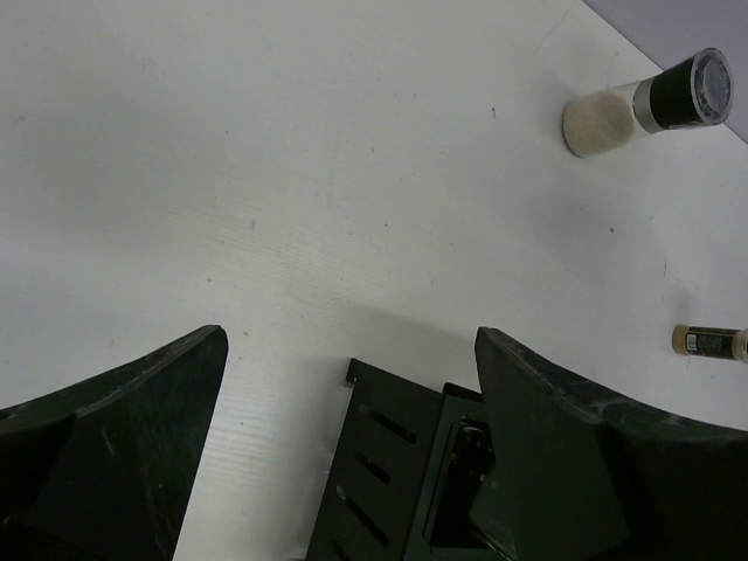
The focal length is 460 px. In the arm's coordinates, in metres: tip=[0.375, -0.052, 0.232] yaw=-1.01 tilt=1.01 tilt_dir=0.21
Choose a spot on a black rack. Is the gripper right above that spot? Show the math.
Black rack: at (402, 466)
Spot straight below the gripper: (221, 317)
Offset right in the image: about 0.089 m
Offset up in the image: about -0.090 m
Image right, in the arm's axes = (cos(yaw), sin(yaw)) = (cos(-1.01), sin(-1.01)) = (0.532, -0.847)
Image up, in the arm's axes = (-sin(yaw), cos(yaw)) = (0.847, 0.532)
Move = offset right * image right + offset up * image up = 0.089 * (0.532, -0.847) + (-0.090) * (0.847, 0.532) = (-0.029, -0.123) m
Goal = tip + move = (0.375, -0.052) + (-0.029, -0.123) = (0.346, -0.175) m
Length of the move = sqrt((-0.029)^2 + (-0.123)^2) = 0.126 m
Lined up (within 0.02 m)? 0.126 >= 0.02, so no
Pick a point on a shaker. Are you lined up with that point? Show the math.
Shaker: at (650, 108)
Spot straight below the gripper: (221, 317)
Offset right in the image: about 0.344 m
Offset up in the image: about 0.184 m
Image right, in the arm's axes = (cos(yaw), sin(yaw)) = (cos(-1.01), sin(-1.01)) = (0.532, -0.847)
Image up, in the arm's axes = (-sin(yaw), cos(yaw)) = (0.847, 0.532)
Move = offset right * image right + offset up * image up = 0.344 * (0.532, -0.847) + 0.184 * (0.847, 0.532) = (0.339, -0.193) m
Goal = tip + move = (0.375, -0.052) + (0.339, -0.193) = (0.714, -0.245) m
Length of the move = sqrt(0.339^2 + (-0.193)^2) = 0.390 m
Lined up (within 0.02 m)? 0.390 >= 0.02, so no
